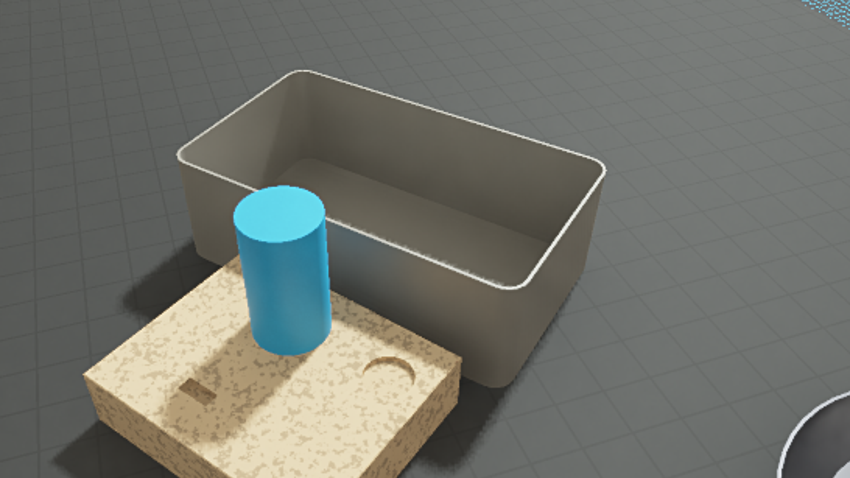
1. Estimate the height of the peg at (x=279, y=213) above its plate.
approx. 6.8 centimeters
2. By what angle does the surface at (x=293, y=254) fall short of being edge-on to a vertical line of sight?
approx. 0°
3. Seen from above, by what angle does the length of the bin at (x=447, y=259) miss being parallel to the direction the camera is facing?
approx. 62°
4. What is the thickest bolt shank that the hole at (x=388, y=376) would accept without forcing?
approx. 2.4 centimeters
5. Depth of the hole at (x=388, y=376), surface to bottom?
approx. 0.3 centimeters
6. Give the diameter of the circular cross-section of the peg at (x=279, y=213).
approx. 3.8 centimeters
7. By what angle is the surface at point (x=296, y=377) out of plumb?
approx. 90°
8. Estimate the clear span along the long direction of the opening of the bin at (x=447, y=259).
approx. 20.0 centimeters
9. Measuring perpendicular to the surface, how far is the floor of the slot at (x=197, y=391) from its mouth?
approx. 0.5 centimeters
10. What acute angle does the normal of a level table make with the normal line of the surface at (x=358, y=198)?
approx. 0°
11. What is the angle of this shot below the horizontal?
approx. 40°
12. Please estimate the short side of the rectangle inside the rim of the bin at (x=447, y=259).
approx. 11.4 centimeters
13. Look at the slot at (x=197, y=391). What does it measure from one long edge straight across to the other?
approx. 0.7 centimeters
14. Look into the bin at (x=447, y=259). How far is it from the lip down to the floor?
approx. 6.5 centimeters
